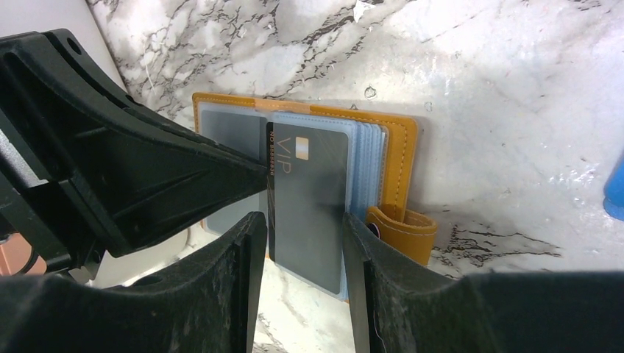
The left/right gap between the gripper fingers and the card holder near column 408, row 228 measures 2 in to the right.
